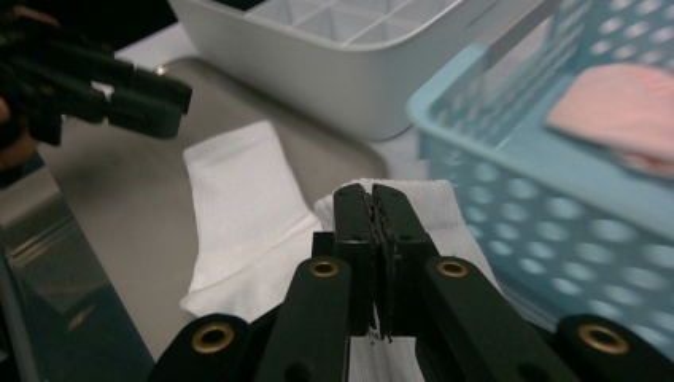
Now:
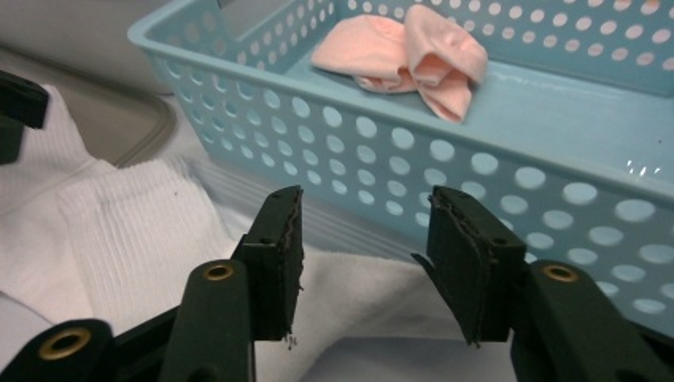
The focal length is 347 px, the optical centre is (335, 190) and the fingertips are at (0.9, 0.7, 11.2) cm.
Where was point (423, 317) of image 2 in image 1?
out of view
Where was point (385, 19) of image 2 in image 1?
[653, 73]
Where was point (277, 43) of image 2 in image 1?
[515, 100]
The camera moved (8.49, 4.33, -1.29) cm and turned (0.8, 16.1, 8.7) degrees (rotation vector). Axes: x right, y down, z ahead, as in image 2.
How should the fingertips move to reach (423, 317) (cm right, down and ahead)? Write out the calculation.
Same point in image 1: out of view, so can't triangulate
Depth by eye ≈ 14.7 cm
Right of the camera = (x − centre x) × depth / focal length = (423 − 335) × 14.7 / 347 = 3.7 cm
Down from the camera = (y − centre y) × depth / focal length = (317 − 190) × 14.7 / 347 = 5.4 cm
From the fingertips = (right, down, depth) − fingertips = (3.7, 5.4, 14.7) − (0.9, 0.7, 11.2) = (2.8, 4.7, 3.5) cm
Is that point where the fingertips would close? no
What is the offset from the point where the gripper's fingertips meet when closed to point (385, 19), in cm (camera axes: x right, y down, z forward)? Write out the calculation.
Same point in image 1: (653, 73)
Lens distortion: small
Corrected for the turn = (653, 73) rotated by (-0.8, -16.1, -8.7) degrees = (491, 66)
Disparity in x = 491 − 385 = 106 px
Pixels from centre = 491 − 335 = 156 px
Depth = (focal length × move right − pixels from centre × move ahead) / disparity = (347 × 8.49 − 156 × (-1.29)) / 106 = (2946.03 − (-201.24)) / 106 = 3147.27 / 106 = 29.7 cm
Right of the camera ≈ 4.3 cm
Down from the camera ≈ -14.8 cm
From the fingertips = (right, down, depth) − fingertips = (4.3, -14.8, 29.7) − (0.9, 0.7, 11.2) = (3.4, -15.5, 18.5) cm
Is that point where the fingertips would close? no
